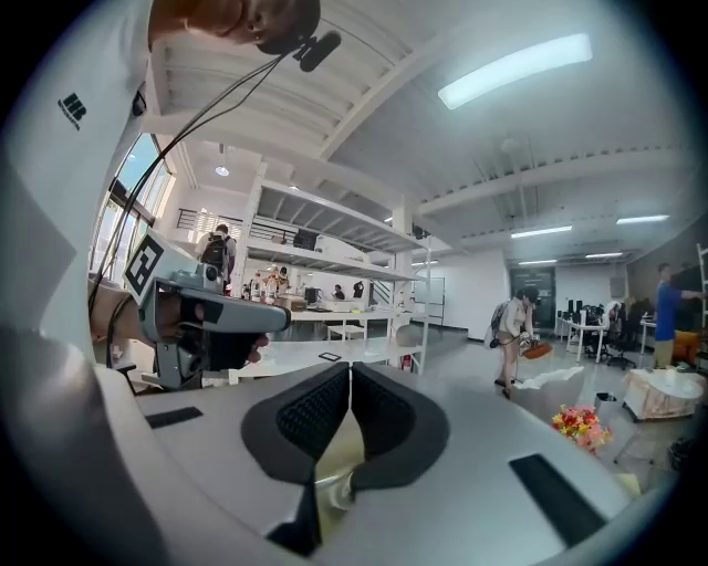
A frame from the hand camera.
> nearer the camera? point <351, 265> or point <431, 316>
point <351, 265>
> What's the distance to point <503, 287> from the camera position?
about 4.16 m
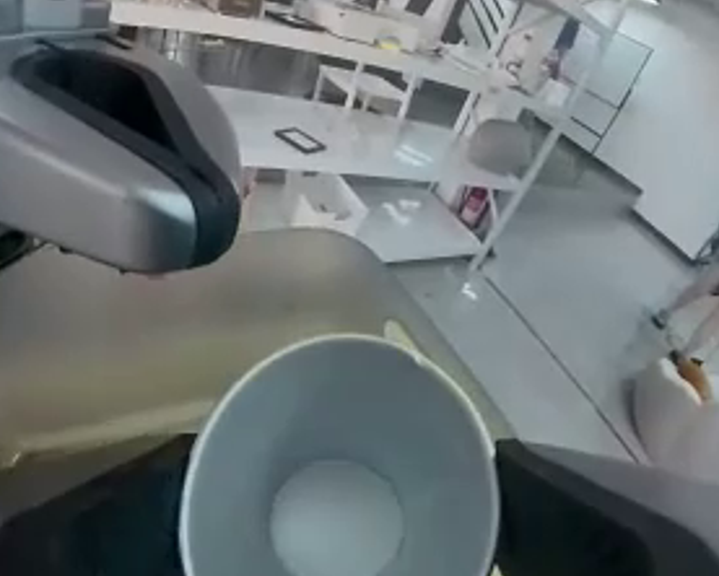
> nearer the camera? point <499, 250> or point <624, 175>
point <499, 250>
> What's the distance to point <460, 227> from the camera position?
about 2.44 m
